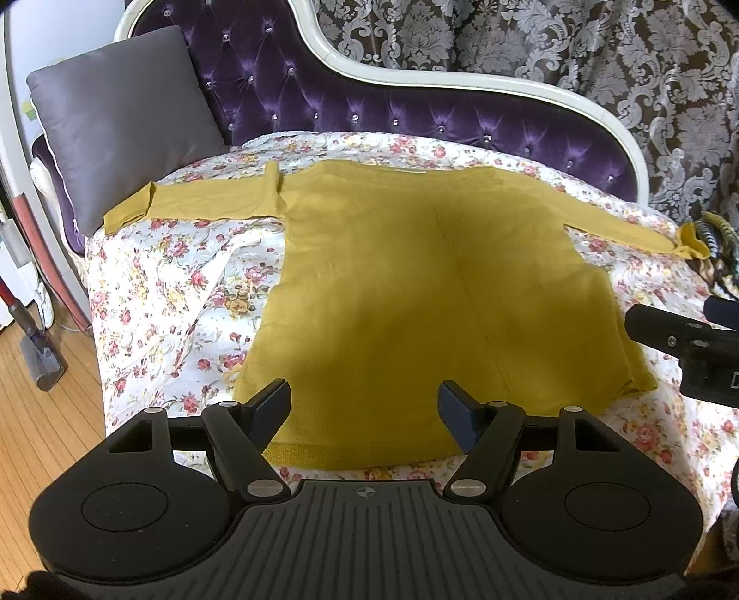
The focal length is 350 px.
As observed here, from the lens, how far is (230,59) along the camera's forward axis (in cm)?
58.9

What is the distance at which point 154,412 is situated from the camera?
8.6cm

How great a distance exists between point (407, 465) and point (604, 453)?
0.562ft

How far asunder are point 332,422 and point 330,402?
0.017 m

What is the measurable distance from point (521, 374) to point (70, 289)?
3.303 ft

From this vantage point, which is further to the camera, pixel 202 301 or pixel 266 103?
pixel 266 103

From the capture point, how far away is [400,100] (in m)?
0.634

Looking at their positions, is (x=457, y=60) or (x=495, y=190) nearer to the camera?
(x=495, y=190)

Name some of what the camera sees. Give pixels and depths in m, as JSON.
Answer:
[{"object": "grey cushion", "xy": [120, 116], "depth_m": 0.419}]

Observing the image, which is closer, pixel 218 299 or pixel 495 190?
pixel 218 299

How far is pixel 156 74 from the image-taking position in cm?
45.4

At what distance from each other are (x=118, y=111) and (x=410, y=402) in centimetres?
64.5

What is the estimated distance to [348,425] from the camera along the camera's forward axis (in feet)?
0.778

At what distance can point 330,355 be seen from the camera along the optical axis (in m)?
0.281

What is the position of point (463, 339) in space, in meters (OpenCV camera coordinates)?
(0.085, 0.027, 0.289)

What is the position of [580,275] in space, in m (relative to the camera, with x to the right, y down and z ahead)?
(0.250, -0.038, 0.343)

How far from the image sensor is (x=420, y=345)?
288mm

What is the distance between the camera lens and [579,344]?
269 mm
